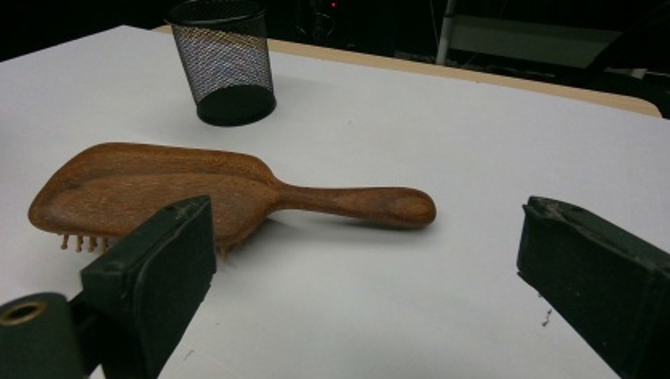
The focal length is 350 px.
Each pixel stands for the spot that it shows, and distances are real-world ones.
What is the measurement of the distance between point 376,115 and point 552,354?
0.813 ft

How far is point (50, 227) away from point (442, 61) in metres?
1.720

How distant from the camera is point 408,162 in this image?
29.3 cm

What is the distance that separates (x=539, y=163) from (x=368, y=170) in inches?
5.65

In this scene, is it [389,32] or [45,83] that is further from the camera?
[389,32]

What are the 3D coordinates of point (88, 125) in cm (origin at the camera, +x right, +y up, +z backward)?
(-24.8, 6.4, -34.7)

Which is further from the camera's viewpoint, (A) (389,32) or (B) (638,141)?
(A) (389,32)

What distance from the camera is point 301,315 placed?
0.190m

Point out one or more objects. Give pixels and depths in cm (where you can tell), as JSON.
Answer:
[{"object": "brush", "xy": [195, 189]}, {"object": "cup", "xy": [224, 61], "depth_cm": 30.1}]

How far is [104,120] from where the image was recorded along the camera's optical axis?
0.354 metres

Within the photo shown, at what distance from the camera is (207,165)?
0.222m

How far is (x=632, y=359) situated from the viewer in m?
0.065

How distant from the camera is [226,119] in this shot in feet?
1.106

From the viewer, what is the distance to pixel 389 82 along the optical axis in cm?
41.2

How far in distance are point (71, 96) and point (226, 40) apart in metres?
0.238

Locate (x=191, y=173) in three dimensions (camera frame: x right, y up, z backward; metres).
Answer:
(-0.089, 0.010, -0.214)

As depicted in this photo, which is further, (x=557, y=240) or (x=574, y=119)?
(x=574, y=119)

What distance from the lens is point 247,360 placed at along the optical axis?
0.564 ft
